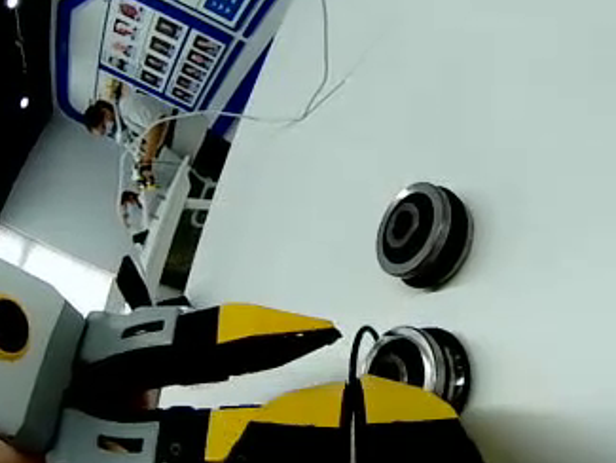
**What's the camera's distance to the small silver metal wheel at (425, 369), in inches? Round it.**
5 in.

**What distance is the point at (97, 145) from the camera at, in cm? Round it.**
418 cm.

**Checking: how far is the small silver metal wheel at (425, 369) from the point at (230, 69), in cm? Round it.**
327 cm.

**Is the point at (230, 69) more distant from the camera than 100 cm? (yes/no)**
Yes.

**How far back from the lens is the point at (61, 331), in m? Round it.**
0.14 m.

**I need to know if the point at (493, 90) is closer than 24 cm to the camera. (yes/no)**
Yes.

